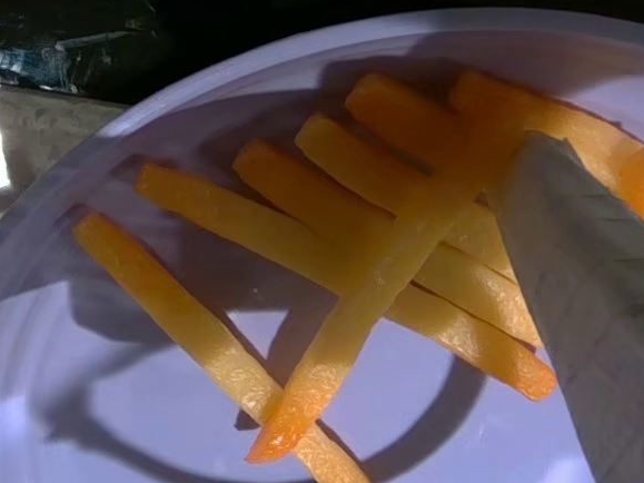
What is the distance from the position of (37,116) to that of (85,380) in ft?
0.19

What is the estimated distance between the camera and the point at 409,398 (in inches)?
6.76

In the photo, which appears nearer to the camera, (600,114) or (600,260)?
(600,260)

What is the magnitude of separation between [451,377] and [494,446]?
22 millimetres

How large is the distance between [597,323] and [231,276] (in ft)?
0.22

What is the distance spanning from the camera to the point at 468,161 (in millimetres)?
131

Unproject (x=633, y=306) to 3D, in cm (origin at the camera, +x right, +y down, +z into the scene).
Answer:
(3.7, 0.8, 9.9)

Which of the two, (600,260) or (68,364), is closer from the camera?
(600,260)

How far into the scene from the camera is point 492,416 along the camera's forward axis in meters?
0.18

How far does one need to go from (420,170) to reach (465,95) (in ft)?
0.05

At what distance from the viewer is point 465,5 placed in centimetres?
13.7

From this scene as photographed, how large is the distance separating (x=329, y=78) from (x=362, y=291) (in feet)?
0.13

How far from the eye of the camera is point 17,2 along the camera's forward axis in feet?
0.40

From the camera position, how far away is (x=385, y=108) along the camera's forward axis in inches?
5.13

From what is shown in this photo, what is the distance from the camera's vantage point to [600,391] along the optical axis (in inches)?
4.09

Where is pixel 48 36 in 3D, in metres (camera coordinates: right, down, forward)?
(-0.050, -0.038, 0.125)

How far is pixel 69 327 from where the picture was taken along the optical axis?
0.14 metres

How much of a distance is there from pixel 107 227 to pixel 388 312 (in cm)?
5.6

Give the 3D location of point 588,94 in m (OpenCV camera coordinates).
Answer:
(0.047, -0.027, 0.142)

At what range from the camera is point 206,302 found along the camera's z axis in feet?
0.48
